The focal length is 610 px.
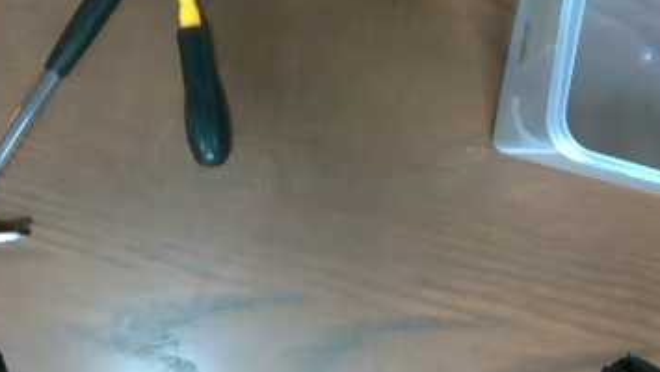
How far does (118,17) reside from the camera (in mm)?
332

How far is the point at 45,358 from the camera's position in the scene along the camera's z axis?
1.058 ft

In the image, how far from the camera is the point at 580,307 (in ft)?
1.194

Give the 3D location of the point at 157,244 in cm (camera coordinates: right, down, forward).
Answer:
(-9.6, 3.2, 33.2)

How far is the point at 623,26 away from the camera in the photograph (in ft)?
1.219

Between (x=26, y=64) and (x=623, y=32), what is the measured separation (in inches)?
13.81

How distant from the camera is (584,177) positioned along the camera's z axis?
366 millimetres

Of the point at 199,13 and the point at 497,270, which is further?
the point at 497,270

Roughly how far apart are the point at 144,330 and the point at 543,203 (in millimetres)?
241

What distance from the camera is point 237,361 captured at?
0.336 meters

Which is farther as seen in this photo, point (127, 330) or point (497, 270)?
point (497, 270)

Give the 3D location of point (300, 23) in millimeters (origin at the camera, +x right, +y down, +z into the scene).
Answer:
(-17, -94, 346)

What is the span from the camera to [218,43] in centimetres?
33.9

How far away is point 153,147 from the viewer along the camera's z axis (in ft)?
1.093

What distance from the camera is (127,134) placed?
33.1 centimetres

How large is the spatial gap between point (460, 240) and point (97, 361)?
214 mm

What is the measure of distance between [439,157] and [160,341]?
189mm

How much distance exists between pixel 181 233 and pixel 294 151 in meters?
0.078

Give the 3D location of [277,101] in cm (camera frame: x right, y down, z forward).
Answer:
(-3.0, -4.8, 34.3)

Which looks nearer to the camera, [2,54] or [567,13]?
[567,13]

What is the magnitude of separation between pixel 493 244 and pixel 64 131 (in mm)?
252
